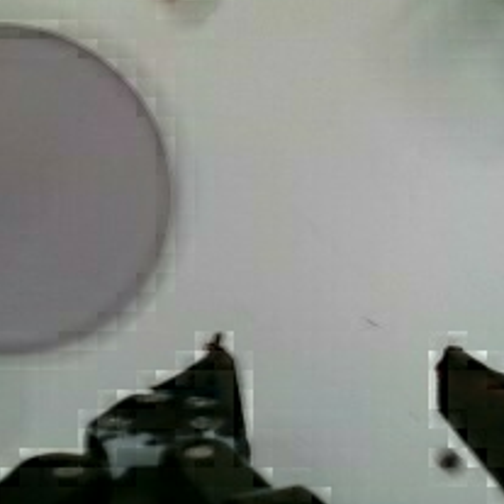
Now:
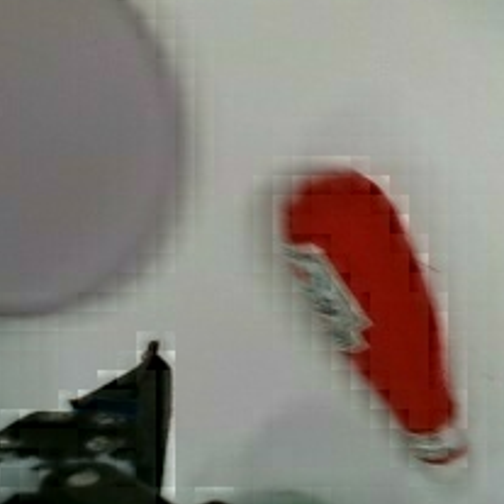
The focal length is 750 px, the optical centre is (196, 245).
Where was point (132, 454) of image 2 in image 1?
on the gripper
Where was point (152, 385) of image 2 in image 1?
on the gripper
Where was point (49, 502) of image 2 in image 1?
on the gripper
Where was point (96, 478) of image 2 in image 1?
on the gripper
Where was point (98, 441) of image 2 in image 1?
on the gripper
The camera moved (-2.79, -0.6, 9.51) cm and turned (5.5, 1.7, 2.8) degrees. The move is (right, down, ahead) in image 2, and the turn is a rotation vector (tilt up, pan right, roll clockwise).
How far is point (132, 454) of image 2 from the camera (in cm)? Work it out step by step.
Same point in image 1: it moves with the camera, so can't triangulate
Estimated depth ~ 11.2 cm
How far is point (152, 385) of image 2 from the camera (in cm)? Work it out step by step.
Same point in image 1: it moves with the camera, so can't triangulate
Estimated depth ~ 13.8 cm
